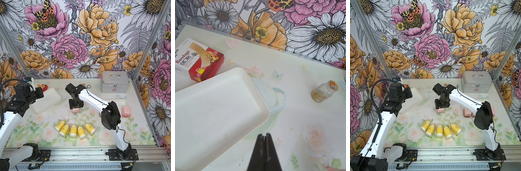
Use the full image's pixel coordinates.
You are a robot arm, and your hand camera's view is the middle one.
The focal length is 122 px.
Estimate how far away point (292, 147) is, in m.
0.37
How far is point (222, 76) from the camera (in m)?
0.40
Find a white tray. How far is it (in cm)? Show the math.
Pixel: (200, 117)
Edge pixels: (190, 86), (218, 156)
Size in the image = sqrt((218 - 190)^2 + (156 - 86)^2) = 75 px
Real size ≈ 18.9 cm
Distance from the camera = focal length * real size / size in the image = 122 * 18.9 / 75 = 30.7 cm
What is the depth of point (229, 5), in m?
0.47
